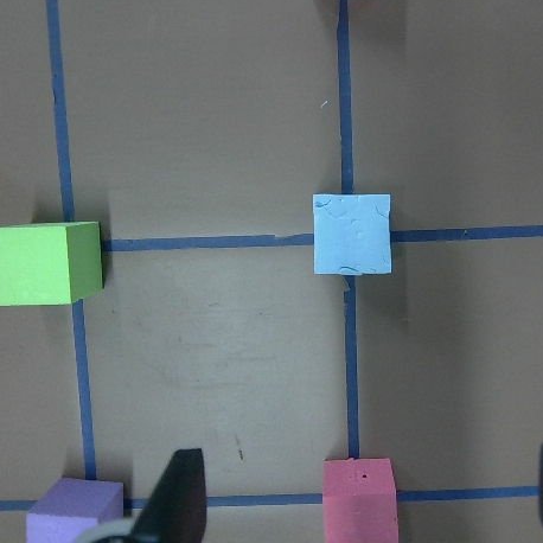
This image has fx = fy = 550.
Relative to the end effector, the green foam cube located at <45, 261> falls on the left.
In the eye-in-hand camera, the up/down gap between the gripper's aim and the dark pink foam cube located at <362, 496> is sixteen centimetres down.
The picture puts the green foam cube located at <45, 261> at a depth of forty-one centimetres.
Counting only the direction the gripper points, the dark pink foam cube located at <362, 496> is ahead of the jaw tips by twenty-six centimetres.
